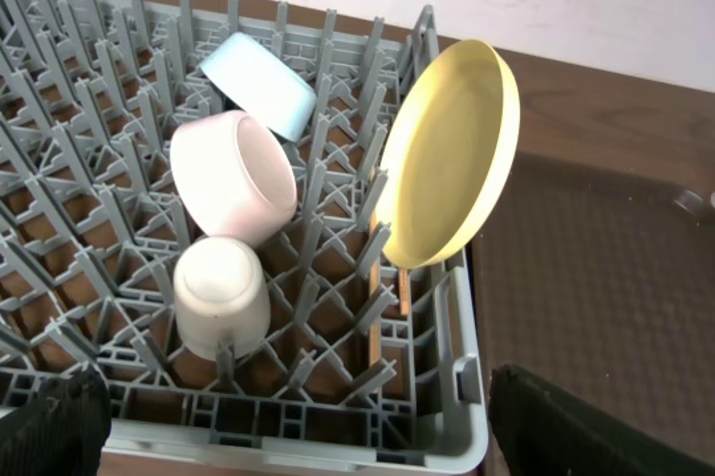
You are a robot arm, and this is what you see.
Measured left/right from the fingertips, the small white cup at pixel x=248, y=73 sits forty millimetres left.
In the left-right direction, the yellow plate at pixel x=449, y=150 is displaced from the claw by one hundred thirty millimetres right.
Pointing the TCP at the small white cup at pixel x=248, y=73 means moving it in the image up.
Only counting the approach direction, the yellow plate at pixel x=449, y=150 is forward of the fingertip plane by two hundred eighty-eight millimetres.
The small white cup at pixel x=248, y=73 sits three hundred seventy-one millimetres from the camera.
